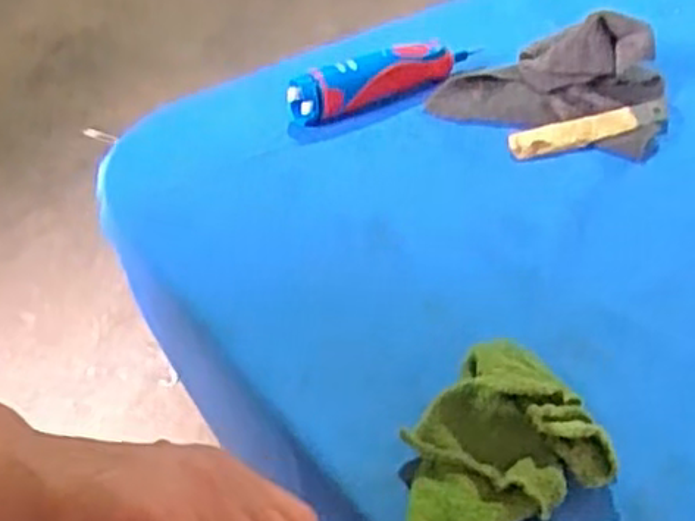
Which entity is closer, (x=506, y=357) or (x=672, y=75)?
(x=506, y=357)

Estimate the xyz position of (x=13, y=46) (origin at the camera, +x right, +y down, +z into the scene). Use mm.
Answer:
(-662, -426, 1798)

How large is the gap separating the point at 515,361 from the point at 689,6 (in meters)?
0.472

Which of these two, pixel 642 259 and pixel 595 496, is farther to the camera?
pixel 642 259

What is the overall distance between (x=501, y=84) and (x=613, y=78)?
7.8cm

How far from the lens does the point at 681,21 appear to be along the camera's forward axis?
2.438 ft

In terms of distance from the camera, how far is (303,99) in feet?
2.016

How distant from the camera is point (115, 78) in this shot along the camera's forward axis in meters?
2.002

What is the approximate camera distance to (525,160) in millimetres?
604

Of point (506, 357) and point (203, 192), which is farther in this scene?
point (203, 192)

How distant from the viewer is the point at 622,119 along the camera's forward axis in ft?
2.057

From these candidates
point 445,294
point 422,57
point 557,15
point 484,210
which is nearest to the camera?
point 445,294

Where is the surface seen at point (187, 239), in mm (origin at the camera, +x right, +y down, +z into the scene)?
(-99, -13, 559)

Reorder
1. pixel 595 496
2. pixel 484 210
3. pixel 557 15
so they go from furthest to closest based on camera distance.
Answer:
pixel 557 15, pixel 484 210, pixel 595 496

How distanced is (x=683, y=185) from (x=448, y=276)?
0.578 feet

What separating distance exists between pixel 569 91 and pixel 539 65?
0.029 meters

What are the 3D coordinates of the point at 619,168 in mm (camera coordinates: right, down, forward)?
(177, -60, 601)

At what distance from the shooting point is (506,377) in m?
0.419

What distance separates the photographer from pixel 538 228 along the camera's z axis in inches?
21.86

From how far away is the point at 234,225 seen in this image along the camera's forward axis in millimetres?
568

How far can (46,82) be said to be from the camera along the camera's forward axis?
1.910 m

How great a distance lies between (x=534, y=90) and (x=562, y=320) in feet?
0.718
